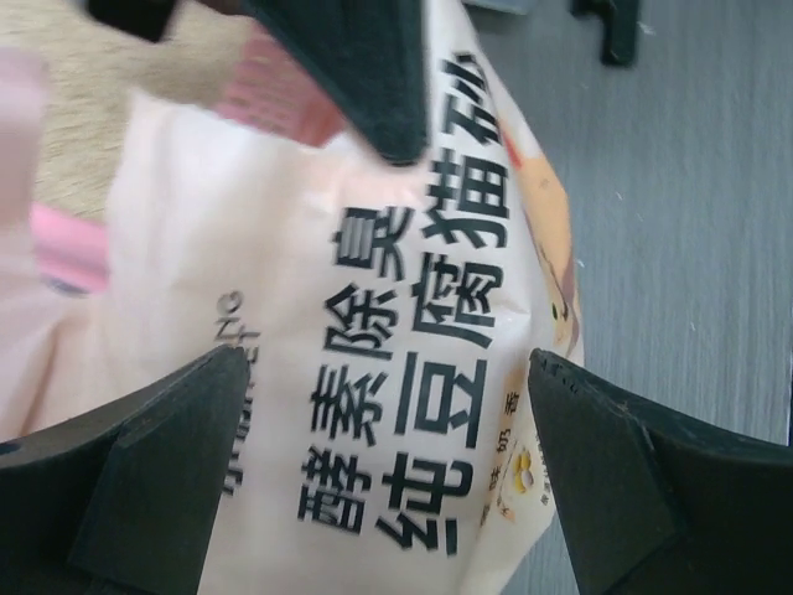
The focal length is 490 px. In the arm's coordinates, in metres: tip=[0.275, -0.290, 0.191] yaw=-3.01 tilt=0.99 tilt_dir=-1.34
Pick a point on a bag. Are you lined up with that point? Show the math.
Bag: pixel (389, 296)
Going straight down, the gripper lands at: (386, 359)
Offset right in the image ≈ 0.002 m
Offset up in the image ≈ 0.019 m
Image right, in the arm's axes = (cos(yaw), sin(yaw)) = (cos(-3.01), sin(-3.01)) = (-0.991, -0.131)
Image up, in the arm's axes = (-sin(yaw), cos(yaw)) = (0.131, -0.991)
Move = offset right × image right + offset up × image up = 0.002 × (-0.991, -0.131) + 0.019 × (0.131, -0.991) = (0.001, -0.019) m
New position = tip + move = (0.275, -0.290) + (0.001, -0.019) = (0.276, -0.309) m
Distance to move = √(0.001² + (-0.019)²) = 0.019 m
Lined up (within 0.02 m)? 0.019 < 0.02, so yes
